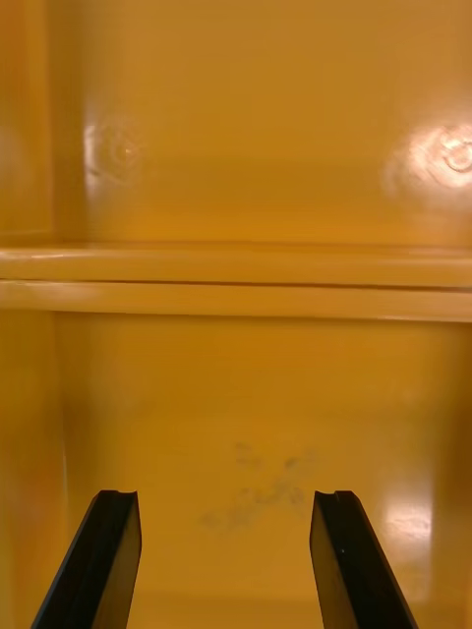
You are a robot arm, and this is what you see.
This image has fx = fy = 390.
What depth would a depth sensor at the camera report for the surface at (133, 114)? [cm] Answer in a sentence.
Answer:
The depth is 23.7 centimetres.
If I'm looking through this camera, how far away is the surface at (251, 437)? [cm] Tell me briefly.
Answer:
27.1 centimetres from the camera.
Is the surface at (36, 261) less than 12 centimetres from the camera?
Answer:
no
